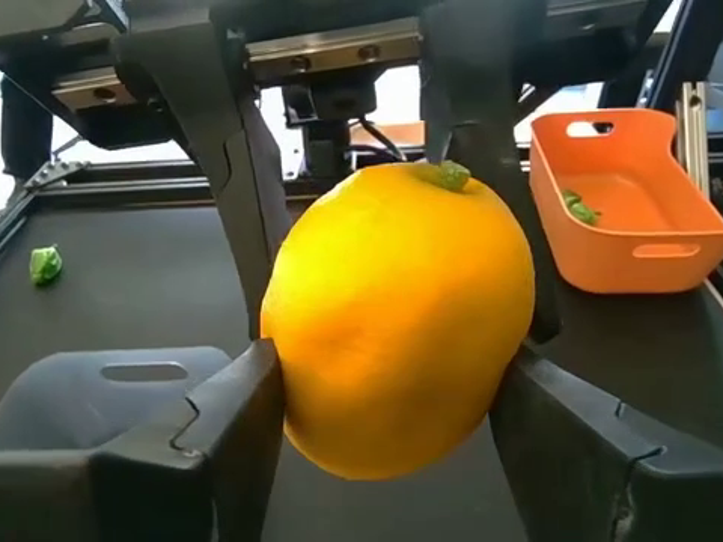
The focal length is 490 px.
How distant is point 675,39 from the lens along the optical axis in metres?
0.458

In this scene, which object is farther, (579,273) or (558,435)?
(579,273)

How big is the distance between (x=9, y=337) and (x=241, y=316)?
0.694 ft

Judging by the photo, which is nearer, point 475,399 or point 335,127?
point 475,399

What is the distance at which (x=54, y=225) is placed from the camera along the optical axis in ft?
1.824

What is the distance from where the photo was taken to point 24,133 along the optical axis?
6.821 feet

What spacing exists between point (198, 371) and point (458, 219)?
265 millimetres

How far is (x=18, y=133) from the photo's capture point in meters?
2.071

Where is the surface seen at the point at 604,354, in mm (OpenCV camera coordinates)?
(189, 65, 382)

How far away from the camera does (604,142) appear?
523 mm

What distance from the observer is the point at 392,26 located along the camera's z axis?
123mm

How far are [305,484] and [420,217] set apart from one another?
27.9 centimetres

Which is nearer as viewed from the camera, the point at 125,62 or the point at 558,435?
the point at 558,435

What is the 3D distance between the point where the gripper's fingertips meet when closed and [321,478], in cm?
24.3

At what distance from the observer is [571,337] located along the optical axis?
39.5 centimetres

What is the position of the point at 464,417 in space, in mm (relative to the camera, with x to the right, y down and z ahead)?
(20, 28, 94)

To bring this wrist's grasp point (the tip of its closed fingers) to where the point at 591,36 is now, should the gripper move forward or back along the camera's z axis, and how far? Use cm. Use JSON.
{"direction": "forward", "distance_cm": 2.0}

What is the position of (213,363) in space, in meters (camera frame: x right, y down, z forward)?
(-0.094, 0.058, 0.304)

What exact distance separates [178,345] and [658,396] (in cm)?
37.5

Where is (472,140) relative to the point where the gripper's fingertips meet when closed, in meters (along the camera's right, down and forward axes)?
(0.019, -0.051, 0.007)

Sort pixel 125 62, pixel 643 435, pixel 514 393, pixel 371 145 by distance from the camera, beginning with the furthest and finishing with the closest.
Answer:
1. pixel 371 145
2. pixel 125 62
3. pixel 514 393
4. pixel 643 435

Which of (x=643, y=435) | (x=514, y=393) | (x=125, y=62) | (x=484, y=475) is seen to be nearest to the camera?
(x=643, y=435)

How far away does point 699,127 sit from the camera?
0.479m

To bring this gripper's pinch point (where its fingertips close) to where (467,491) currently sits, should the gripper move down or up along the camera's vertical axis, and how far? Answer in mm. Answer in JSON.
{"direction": "down", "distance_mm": 120}

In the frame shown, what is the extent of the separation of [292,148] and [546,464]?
1.912 feet

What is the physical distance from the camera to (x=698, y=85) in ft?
1.578

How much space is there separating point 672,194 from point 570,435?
0.500 meters
